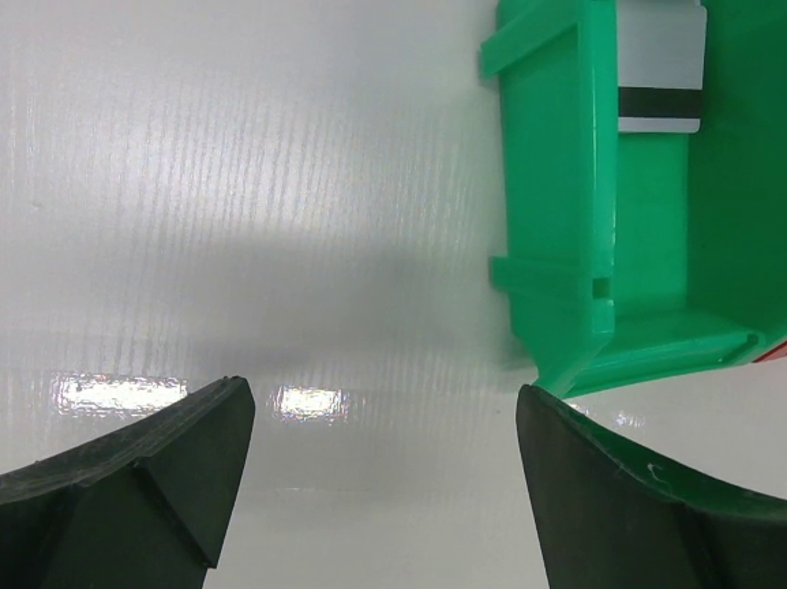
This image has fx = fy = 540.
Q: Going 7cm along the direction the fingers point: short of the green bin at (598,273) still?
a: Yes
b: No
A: b
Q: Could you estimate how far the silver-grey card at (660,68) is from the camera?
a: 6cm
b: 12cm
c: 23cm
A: c
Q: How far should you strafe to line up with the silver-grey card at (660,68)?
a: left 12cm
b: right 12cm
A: b
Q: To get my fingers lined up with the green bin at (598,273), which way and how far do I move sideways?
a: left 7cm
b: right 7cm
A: b
